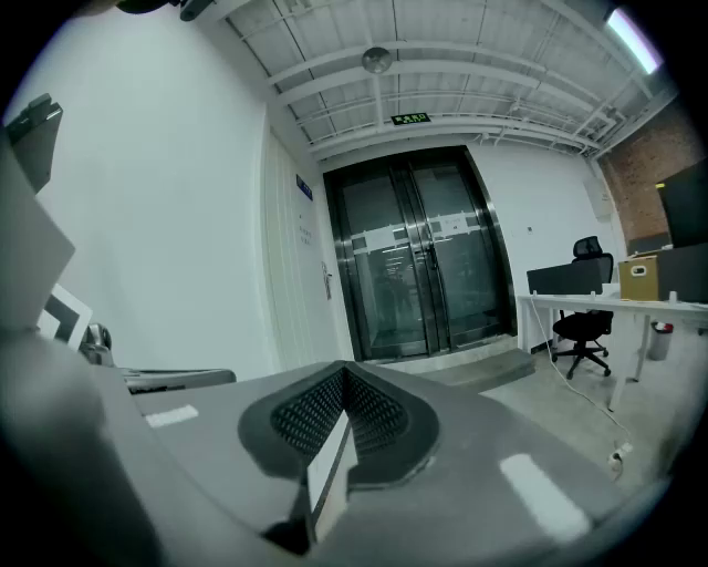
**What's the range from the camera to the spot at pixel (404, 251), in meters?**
Around 1.83 meters.

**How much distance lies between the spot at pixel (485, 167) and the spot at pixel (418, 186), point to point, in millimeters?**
That's roughly 932 millimeters.

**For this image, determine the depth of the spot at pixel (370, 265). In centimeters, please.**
Its depth is about 191 centimeters.

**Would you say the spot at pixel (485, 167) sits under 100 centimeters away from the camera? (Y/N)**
N

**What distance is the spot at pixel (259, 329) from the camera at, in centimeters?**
Close to 59 centimeters.

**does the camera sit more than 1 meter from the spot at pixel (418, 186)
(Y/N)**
Y

